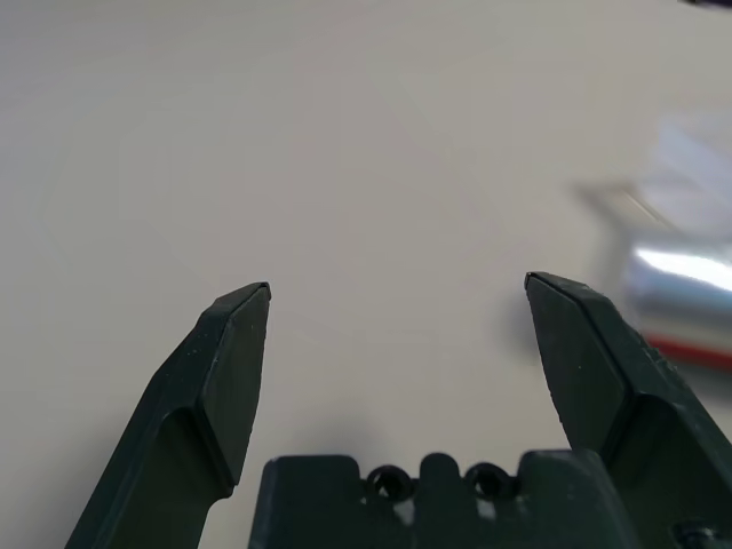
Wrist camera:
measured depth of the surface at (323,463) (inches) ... 2.5
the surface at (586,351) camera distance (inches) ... 3.5
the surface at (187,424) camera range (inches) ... 3.0
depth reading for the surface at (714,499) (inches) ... 2.5
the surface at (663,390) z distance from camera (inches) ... 2.9
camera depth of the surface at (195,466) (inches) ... 3.2
